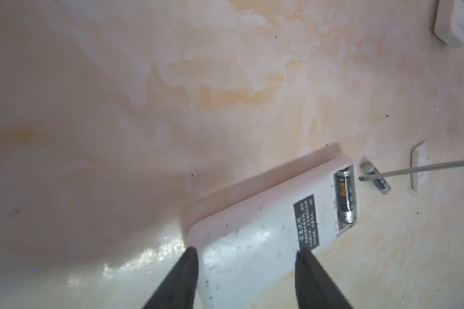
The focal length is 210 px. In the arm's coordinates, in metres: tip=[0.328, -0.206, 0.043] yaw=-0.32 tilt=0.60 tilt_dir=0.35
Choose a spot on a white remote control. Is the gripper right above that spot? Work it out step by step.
White remote control: at (256, 245)
Where the gripper would land: (227, 240)
Error right in the picture: about 0.017 m
Error up in the picture: about -0.008 m
Picture right, in the arm's axes = (cos(yaw), sin(yaw)) = (cos(-0.32), sin(-0.32)) = (0.949, -0.315)
Picture up, in the arm's axes = (-sin(yaw), cos(yaw)) = (0.315, 0.949)
Move = error right * picture right + error up * picture up = 0.017 * (0.949, -0.315) + (-0.008) * (0.315, 0.949) = (0.014, -0.013) m
Goal = tip + move = (0.328, -0.206) + (0.014, -0.013) = (0.342, -0.219) m
Distance to move = sqrt(0.014^2 + (-0.013)^2) = 0.019 m
Lined up (within 0.02 m)? 0.019 < 0.02, so yes
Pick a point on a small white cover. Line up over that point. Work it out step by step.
Small white cover: at (420, 180)
Where the gripper would land: (227, 240)
Error right in the picture: about 0.243 m
Error up in the picture: about -0.007 m, after correcting for the viewing angle (in raw pixels, the point is above the landing spot)
Picture right, in the arm's axes = (cos(yaw), sin(yaw)) = (cos(-0.32), sin(-0.32)) = (0.949, -0.315)
Picture up, in the arm's axes = (-sin(yaw), cos(yaw)) = (0.315, 0.949)
Move = error right * picture right + error up * picture up = 0.243 * (0.949, -0.315) + (-0.007) * (0.315, 0.949) = (0.228, -0.083) m
Goal = tip + move = (0.328, -0.206) + (0.228, -0.083) = (0.556, -0.289) m
Distance to move = sqrt(0.228^2 + (-0.083)^2) = 0.243 m
Lined up before the move (within 0.02 m)? 0.243 >= 0.02, so no
